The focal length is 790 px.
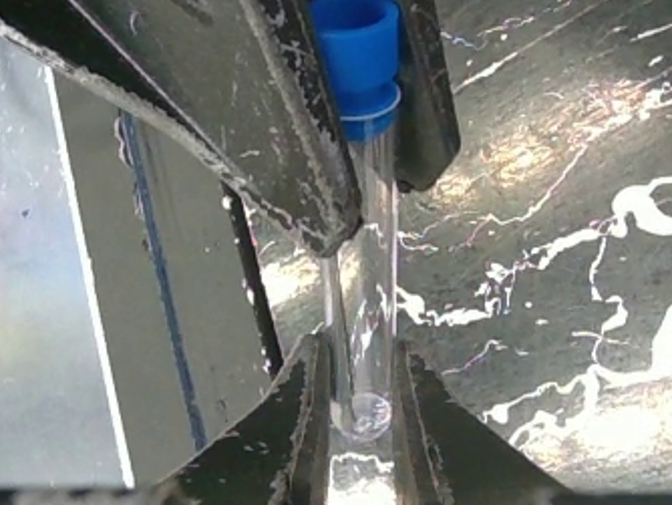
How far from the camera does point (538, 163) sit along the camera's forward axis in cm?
29.1

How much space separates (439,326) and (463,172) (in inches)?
2.47

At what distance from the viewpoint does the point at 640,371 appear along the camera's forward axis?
263 millimetres

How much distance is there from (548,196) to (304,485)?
0.737 feet

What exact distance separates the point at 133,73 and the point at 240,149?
0.80 inches

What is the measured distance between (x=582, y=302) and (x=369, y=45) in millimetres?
202

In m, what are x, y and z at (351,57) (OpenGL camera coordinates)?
(0.002, 0.025, -0.099)

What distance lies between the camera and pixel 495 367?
0.299 m

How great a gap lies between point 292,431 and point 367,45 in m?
0.049

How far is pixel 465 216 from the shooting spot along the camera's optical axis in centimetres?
31.1

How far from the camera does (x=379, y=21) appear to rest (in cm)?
10.3

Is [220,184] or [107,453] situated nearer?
[220,184]

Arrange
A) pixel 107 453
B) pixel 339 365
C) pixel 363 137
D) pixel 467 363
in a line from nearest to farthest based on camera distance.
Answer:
pixel 363 137 < pixel 339 365 < pixel 467 363 < pixel 107 453

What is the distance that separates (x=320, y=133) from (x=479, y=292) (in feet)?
0.717

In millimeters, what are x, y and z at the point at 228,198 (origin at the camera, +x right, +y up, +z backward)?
(-54, 27, -399)

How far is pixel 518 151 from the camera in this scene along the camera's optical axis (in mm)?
297

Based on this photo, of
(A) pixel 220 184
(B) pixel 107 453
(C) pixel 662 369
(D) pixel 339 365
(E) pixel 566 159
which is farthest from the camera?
(B) pixel 107 453

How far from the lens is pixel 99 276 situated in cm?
46.5

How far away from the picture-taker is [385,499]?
33.0 centimetres

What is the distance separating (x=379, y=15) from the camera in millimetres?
103

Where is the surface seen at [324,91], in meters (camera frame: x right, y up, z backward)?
(-0.001, 0.019, -0.096)

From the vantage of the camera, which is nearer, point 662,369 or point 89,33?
point 89,33

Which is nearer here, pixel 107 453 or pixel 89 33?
pixel 89 33
